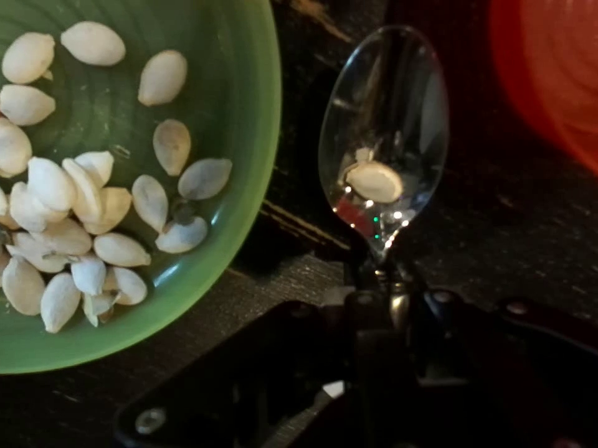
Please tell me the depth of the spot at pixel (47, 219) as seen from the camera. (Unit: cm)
15.4 centimeters
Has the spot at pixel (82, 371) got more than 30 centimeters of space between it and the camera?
nope
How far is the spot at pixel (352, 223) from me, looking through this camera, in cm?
15.5 centimeters
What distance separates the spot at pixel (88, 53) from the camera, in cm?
14.7 centimeters
